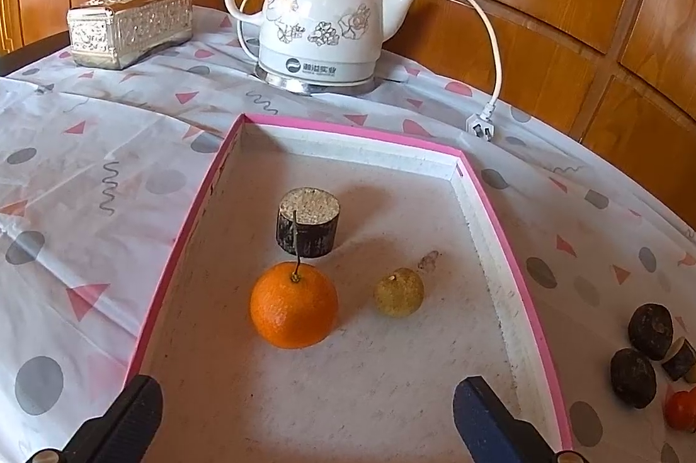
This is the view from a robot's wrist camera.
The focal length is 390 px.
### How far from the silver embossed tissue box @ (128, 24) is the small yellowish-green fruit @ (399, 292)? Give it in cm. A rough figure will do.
around 49 cm

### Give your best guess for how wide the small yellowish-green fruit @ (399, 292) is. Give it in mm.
around 27 mm

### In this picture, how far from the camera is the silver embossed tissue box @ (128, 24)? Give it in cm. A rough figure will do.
around 40 cm

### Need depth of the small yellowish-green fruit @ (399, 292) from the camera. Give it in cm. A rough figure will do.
around 19 cm

